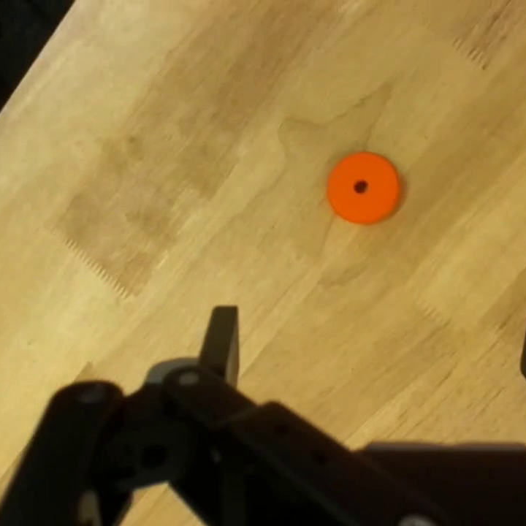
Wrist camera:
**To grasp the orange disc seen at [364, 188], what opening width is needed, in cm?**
The breadth of the orange disc seen at [364, 188] is about 3.7 cm.

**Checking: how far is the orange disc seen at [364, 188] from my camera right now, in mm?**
The orange disc seen at [364, 188] sits 286 mm from the camera.

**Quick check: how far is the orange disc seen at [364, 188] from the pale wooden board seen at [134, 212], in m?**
Straight-line distance, the orange disc seen at [364, 188] to the pale wooden board seen at [134, 212]: 0.137 m.

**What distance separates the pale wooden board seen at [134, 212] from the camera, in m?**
The pale wooden board seen at [134, 212] is at a depth of 0.320 m.

